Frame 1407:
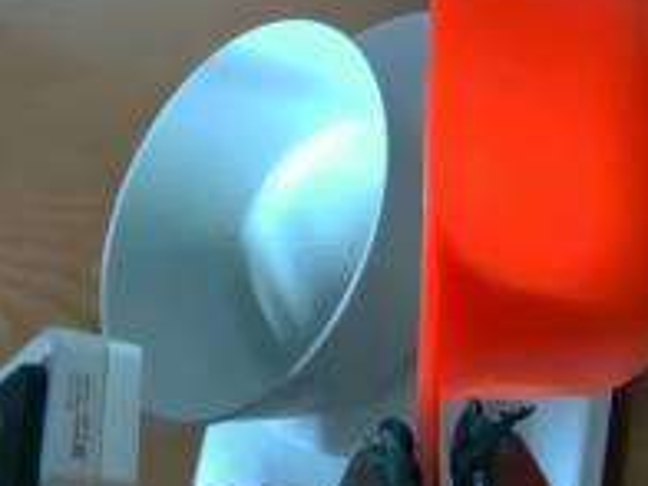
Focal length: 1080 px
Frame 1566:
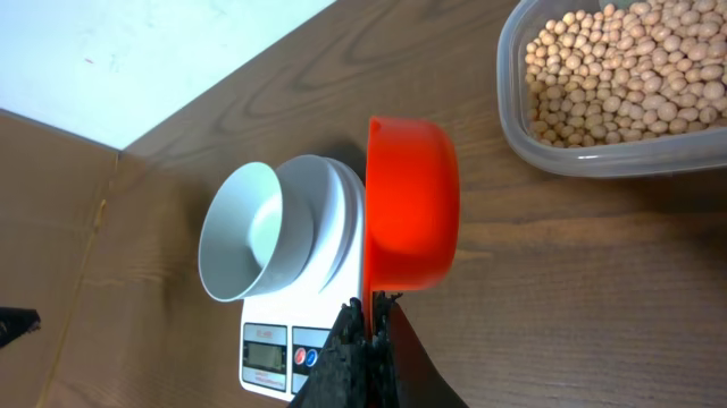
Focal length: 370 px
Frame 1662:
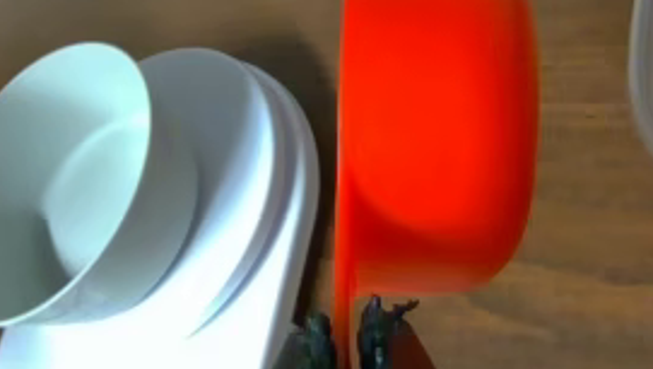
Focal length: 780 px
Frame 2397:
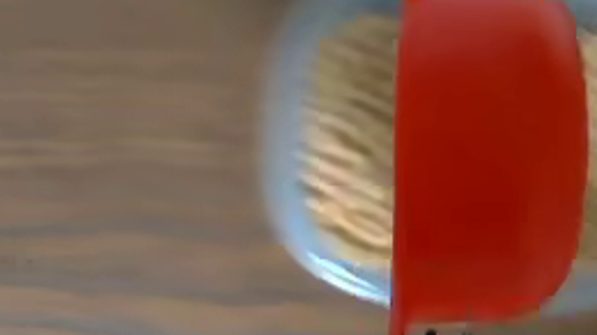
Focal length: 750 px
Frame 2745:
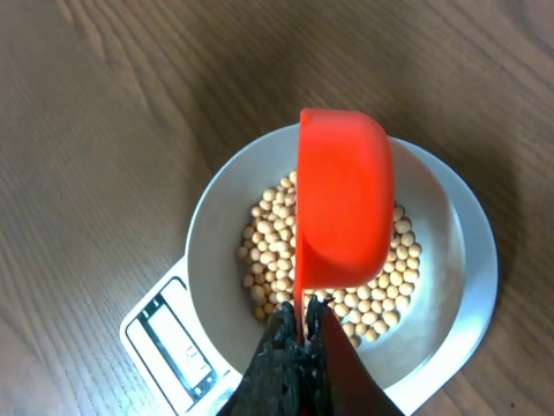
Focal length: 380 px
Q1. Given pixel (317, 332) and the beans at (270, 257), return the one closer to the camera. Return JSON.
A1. {"result": "pixel (317, 332)"}

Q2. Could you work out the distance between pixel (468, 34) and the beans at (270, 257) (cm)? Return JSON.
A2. {"result_cm": 20.5}

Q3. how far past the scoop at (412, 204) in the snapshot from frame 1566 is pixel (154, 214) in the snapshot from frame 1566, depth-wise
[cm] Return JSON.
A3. {"result_cm": 58.2}

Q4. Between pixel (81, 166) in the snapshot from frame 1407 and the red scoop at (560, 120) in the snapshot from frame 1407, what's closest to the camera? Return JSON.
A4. {"result": "red scoop at (560, 120) in the snapshot from frame 1407"}

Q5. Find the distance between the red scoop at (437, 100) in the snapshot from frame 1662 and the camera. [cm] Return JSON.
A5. {"result_cm": 9.1}

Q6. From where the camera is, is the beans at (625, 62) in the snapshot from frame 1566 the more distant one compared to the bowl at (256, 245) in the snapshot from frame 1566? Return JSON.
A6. {"result": false}

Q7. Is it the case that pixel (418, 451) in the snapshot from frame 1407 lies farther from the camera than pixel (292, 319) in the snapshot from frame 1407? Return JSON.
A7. {"result": false}

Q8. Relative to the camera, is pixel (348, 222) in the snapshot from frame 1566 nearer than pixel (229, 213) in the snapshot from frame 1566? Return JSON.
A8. {"result": true}

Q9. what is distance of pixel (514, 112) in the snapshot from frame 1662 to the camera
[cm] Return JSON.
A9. {"result_cm": 9.3}

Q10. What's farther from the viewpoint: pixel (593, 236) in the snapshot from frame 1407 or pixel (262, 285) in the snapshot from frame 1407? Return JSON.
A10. {"result": "pixel (262, 285) in the snapshot from frame 1407"}

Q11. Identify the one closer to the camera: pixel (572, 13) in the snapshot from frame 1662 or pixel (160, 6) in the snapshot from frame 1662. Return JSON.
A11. {"result": "pixel (572, 13) in the snapshot from frame 1662"}

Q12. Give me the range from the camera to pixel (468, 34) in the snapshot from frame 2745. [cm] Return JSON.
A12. {"result_cm": 25.0}

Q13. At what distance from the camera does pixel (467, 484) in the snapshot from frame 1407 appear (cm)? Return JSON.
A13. {"result_cm": 8.4}

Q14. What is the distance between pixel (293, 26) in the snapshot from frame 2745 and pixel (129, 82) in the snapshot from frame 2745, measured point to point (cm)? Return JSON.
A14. {"result_cm": 14.4}

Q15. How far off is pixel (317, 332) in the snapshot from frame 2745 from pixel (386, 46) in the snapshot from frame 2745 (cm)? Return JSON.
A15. {"result_cm": 24.3}

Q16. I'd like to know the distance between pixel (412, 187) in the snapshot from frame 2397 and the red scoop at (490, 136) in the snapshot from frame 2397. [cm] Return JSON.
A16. {"result_cm": 1.3}

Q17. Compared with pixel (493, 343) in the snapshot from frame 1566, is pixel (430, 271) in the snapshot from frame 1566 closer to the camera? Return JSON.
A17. {"result": true}

